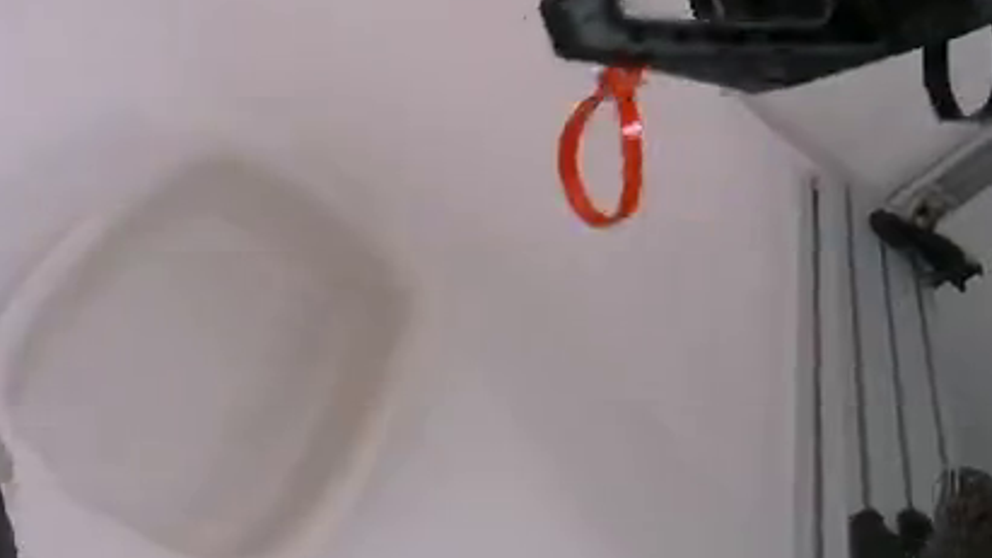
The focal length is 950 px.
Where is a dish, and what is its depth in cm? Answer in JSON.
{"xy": [3, 368], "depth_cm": 32.0}
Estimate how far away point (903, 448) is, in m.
0.64
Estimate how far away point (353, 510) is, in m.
0.41
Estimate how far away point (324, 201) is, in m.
0.46
